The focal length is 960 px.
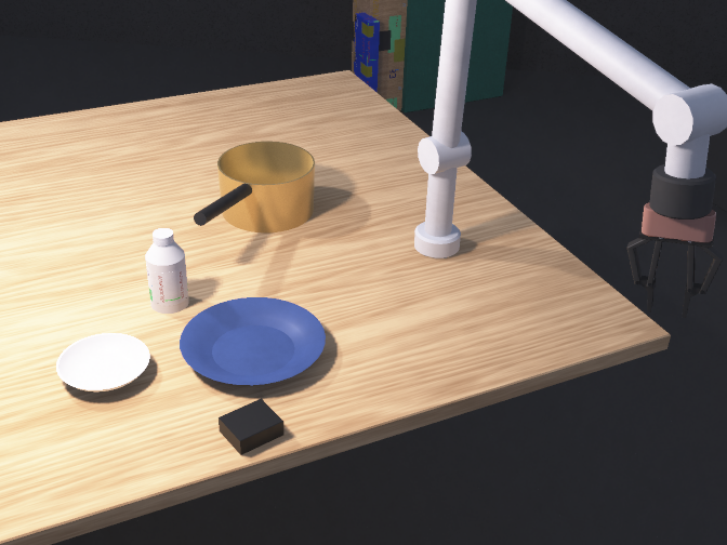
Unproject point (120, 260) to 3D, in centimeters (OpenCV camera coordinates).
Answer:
(-39.9, -2.0, 158.0)

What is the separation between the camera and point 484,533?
213.3 cm

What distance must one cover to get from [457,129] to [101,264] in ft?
2.020

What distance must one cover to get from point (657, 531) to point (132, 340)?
1353mm

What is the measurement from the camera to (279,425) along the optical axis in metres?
1.228

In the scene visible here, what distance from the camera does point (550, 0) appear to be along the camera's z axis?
1.226 m

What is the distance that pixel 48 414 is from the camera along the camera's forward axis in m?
1.264

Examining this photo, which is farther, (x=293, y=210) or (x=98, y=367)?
(x=293, y=210)

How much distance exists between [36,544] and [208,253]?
0.615 meters

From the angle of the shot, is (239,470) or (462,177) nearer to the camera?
(239,470)

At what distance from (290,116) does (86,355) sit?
0.883 meters

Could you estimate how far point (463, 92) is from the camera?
1465mm

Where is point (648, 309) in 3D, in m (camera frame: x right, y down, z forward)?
(0.361, 0.047, 1.212)

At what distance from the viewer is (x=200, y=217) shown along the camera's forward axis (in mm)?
1471

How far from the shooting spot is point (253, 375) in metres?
1.335

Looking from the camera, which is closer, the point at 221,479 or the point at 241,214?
the point at 221,479

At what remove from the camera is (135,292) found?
1504 millimetres
